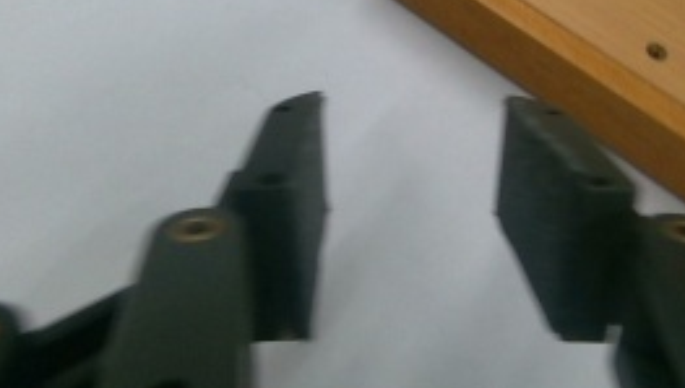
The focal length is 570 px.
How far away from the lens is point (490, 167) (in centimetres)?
15.3

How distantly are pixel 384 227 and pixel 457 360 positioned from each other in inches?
1.42

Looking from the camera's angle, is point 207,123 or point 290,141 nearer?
point 290,141

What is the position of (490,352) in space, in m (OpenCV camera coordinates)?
(0.034, 0.036, 0.131)

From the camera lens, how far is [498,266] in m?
0.140

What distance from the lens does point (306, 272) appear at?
0.088 meters

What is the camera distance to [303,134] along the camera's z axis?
0.094m

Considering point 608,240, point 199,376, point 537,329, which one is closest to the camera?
point 199,376

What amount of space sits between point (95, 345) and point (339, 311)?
0.069m

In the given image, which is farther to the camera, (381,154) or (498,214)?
(381,154)

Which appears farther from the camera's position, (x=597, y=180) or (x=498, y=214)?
(x=498, y=214)

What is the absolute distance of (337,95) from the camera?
16.1 cm

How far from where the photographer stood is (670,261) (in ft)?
0.221

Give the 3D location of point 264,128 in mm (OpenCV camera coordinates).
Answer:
(-13, -11, 97)

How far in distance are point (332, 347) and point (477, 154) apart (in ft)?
0.213

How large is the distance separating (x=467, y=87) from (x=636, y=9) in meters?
0.052

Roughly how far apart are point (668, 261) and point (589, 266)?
0.013m

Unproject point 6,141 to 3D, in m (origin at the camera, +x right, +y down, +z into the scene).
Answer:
(-0.086, -0.014, 0.148)

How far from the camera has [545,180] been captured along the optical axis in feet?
0.290

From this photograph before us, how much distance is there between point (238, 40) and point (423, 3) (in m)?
0.057

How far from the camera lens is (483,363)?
5.12 inches

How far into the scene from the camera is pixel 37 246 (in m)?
0.137

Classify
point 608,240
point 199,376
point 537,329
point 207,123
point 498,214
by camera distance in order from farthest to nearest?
point 207,123 → point 537,329 → point 498,214 → point 608,240 → point 199,376
